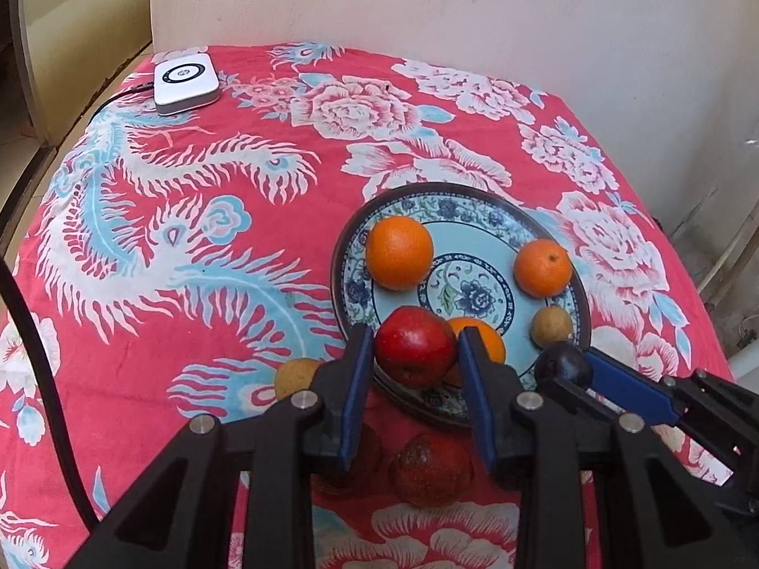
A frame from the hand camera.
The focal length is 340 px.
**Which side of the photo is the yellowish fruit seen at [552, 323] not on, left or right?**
Left

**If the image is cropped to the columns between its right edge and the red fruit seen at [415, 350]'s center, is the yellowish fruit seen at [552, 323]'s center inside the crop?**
Yes

